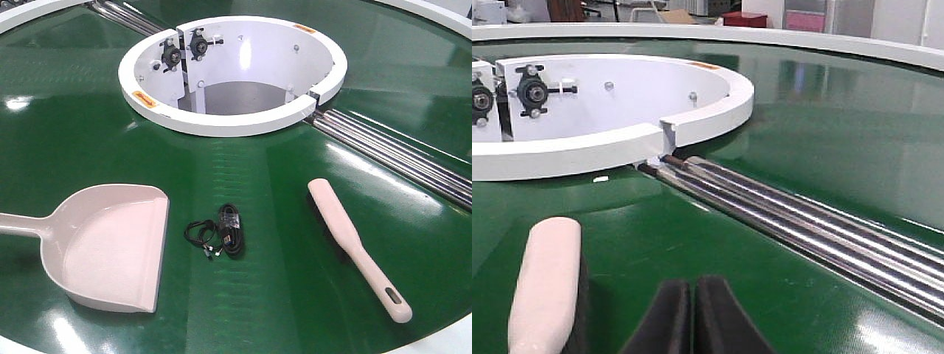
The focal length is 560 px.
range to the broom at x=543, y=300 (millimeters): 325
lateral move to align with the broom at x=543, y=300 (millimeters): 83 left
